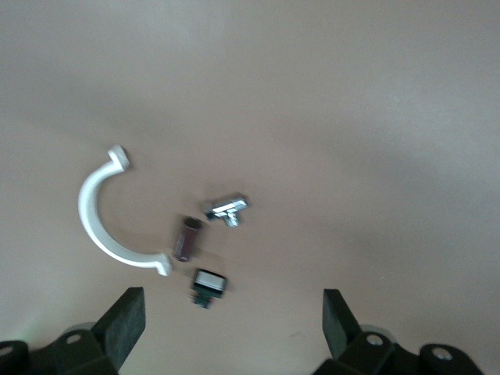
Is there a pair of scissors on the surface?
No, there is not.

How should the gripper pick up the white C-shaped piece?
It should close its jaws gently across the narrow width of the curved band.

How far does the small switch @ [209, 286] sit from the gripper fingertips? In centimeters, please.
31

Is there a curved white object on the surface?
Yes, there is.

